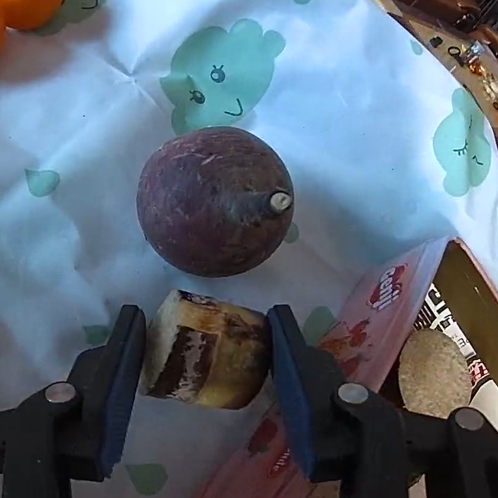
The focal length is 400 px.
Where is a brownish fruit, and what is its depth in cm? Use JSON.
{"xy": [214, 198], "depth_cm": 11.0}
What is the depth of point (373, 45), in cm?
16.0
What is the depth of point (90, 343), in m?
0.117
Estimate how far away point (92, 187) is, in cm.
13.6
